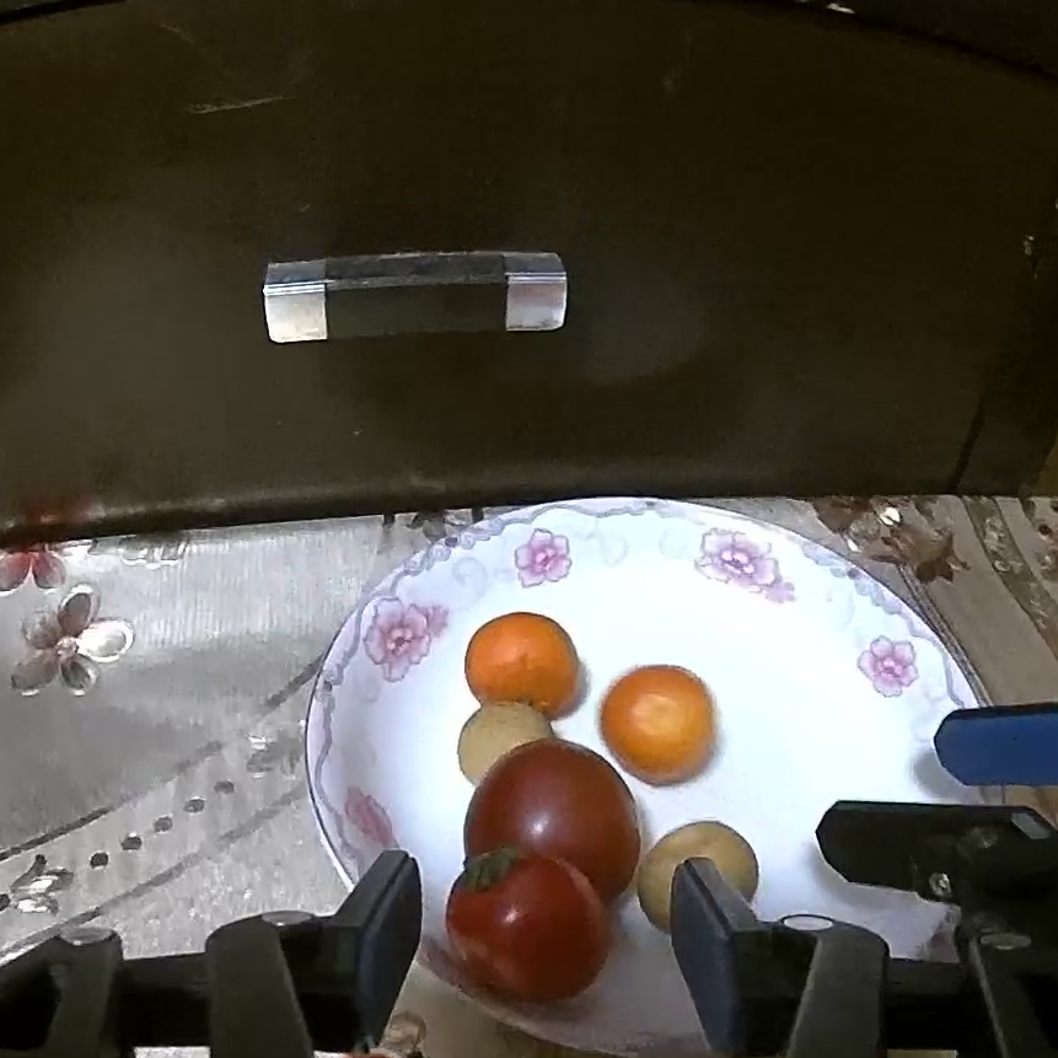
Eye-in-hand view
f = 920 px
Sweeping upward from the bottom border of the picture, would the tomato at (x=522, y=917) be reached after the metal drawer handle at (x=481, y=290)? no
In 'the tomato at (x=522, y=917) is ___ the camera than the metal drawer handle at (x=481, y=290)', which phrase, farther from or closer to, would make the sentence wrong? farther from
